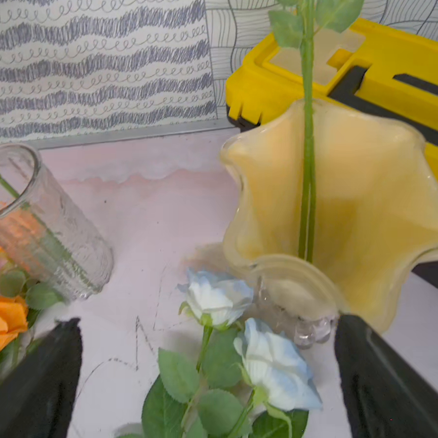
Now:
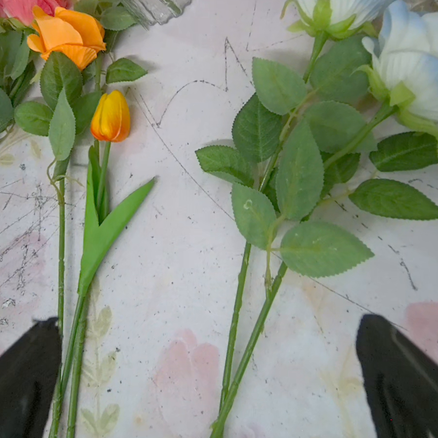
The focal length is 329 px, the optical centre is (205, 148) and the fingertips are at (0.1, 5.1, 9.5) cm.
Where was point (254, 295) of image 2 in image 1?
out of view
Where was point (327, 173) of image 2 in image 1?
out of view
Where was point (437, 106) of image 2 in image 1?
[283, 401]
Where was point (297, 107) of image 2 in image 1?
[193, 396]
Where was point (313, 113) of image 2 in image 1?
[205, 401]
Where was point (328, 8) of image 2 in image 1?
[210, 318]
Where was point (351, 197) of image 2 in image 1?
out of view
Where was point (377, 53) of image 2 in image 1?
[244, 353]
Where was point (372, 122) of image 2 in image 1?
[246, 410]
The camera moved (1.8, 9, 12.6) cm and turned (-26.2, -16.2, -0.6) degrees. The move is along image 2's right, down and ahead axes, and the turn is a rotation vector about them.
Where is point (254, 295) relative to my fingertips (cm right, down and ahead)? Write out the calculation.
Same point in image 1: out of view, so can't triangulate
Depth by eye: about 24.8 cm
Right of the camera: about 3.7 cm
Down from the camera: about 10.4 cm
Offset = (right, down, depth) - fingertips = (3.7, 10.4, 24.8) - (0.1, 5.1, 9.5) = (3.6, 5.3, 15.3) cm
Between the fingers? no
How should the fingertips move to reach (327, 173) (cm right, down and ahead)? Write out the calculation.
Same point in image 1: out of view, so can't triangulate
Depth by eye: about 23.6 cm
Right of the camera = (x - centre x) * depth / focal length = (327 - 205) * 23.6 / 329 = 8.8 cm
Down from the camera = (y - centre y) * depth / focal length = (173 - 148) * 23.6 / 329 = 1.8 cm
Offset = (right, down, depth) - fingertips = (8.8, 1.8, 23.6) - (0.1, 5.1, 9.5) = (8.7, -3.3, 14.1) cm
Between the fingers? no
